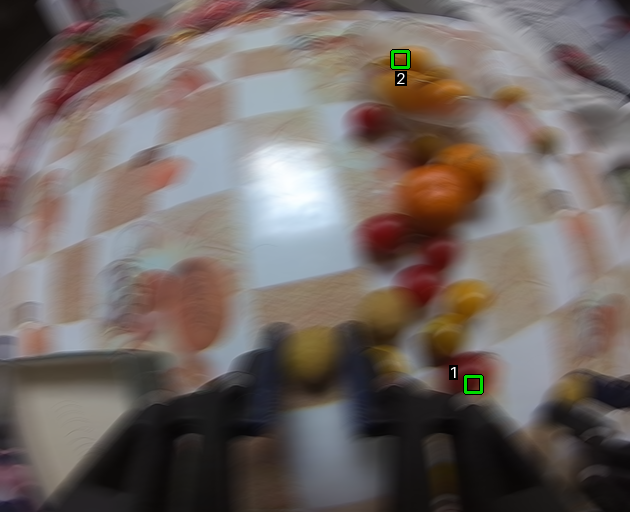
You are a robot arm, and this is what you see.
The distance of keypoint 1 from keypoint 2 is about 24cm.
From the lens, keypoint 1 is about 10cm away.
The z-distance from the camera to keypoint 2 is 17cm.
